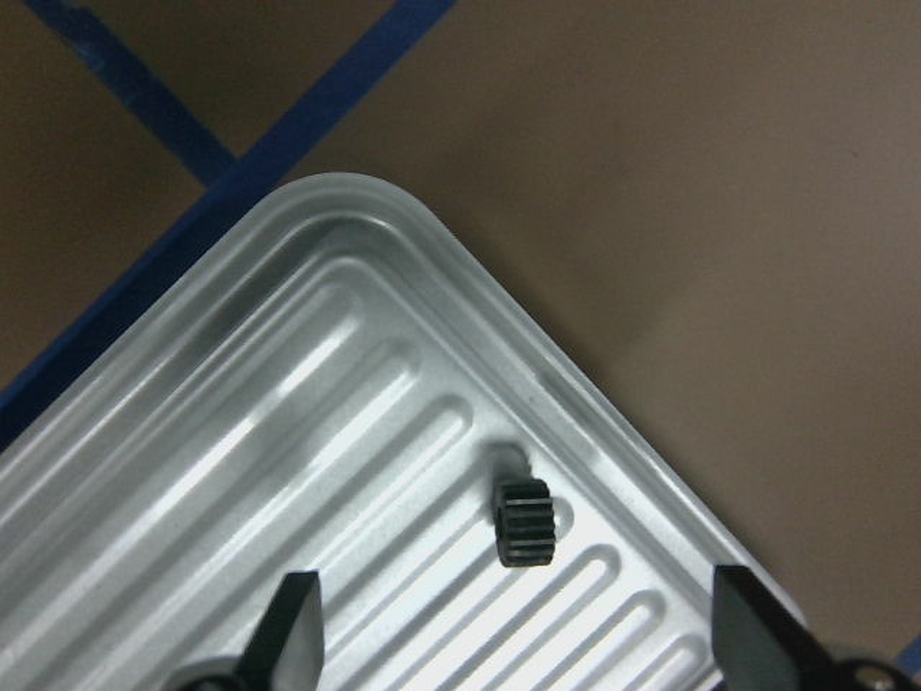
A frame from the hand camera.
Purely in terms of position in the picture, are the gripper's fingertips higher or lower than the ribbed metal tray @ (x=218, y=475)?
lower
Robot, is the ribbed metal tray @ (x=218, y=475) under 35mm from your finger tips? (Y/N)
N
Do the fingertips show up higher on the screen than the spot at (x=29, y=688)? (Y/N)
Y
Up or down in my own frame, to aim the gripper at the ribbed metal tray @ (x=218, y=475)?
up
